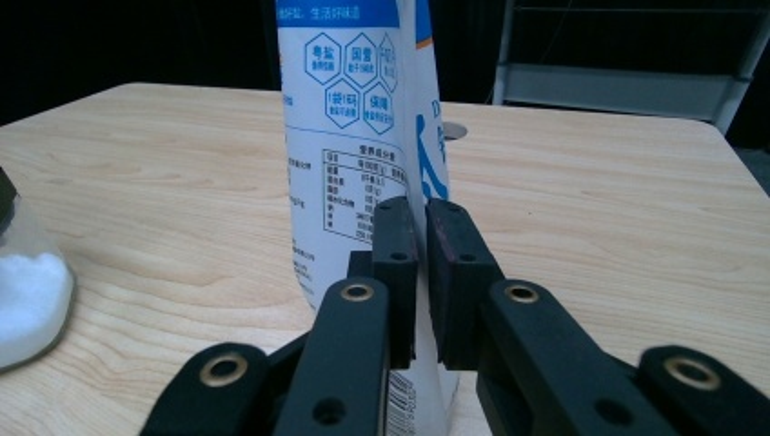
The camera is 164 mm above the table.
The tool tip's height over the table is 93 mm.
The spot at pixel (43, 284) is 23 mm above the table.
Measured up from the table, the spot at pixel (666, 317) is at 0 mm.
